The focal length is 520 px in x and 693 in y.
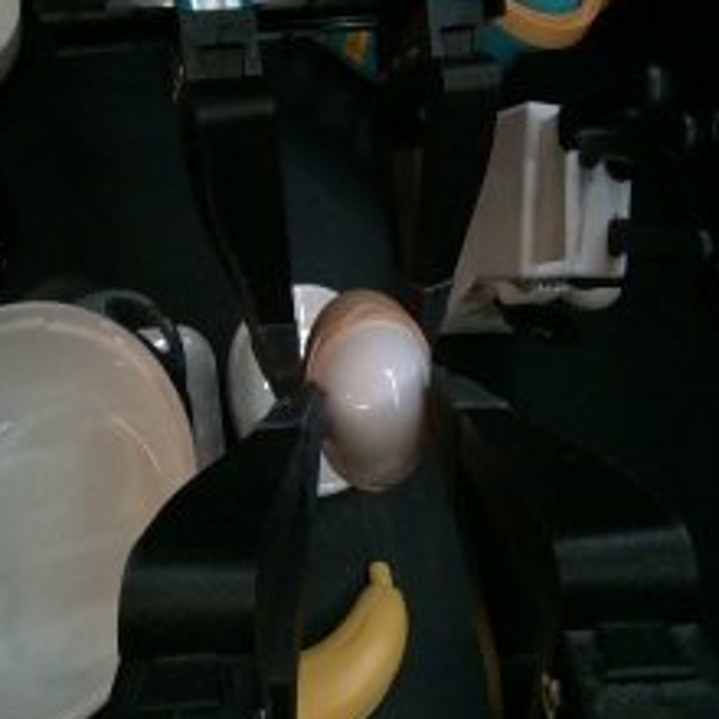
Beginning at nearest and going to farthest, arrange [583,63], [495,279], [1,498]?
[1,498] < [495,279] < [583,63]

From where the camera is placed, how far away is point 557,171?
254 millimetres

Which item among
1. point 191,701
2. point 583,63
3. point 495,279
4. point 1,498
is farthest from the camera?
point 583,63

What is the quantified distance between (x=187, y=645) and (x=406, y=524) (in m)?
0.264

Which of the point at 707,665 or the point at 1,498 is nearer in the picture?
the point at 707,665

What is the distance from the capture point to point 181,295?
0.320 meters

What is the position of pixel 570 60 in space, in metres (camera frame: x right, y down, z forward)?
(0.211, -0.225, 0.511)

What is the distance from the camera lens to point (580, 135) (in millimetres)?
233

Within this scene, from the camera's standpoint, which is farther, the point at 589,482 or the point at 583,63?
the point at 583,63

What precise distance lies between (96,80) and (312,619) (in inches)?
12.17

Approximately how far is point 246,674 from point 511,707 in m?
0.057

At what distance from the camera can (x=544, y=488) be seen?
0.278 ft

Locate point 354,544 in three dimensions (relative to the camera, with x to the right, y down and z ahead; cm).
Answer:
(-0.3, 8.3, 31.0)

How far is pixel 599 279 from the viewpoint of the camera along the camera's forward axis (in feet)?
0.926

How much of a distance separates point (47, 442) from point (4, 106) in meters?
0.200

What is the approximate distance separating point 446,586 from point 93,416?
0.214 metres

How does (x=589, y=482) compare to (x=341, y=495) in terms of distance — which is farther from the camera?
(x=341, y=495)

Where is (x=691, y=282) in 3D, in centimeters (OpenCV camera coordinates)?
(31.6, -5.5, 49.2)

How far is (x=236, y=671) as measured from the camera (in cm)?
7.1

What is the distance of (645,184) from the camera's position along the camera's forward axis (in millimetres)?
499

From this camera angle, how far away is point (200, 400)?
0.282m

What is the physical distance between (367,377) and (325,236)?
24.6 cm

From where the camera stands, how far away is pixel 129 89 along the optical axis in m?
0.357
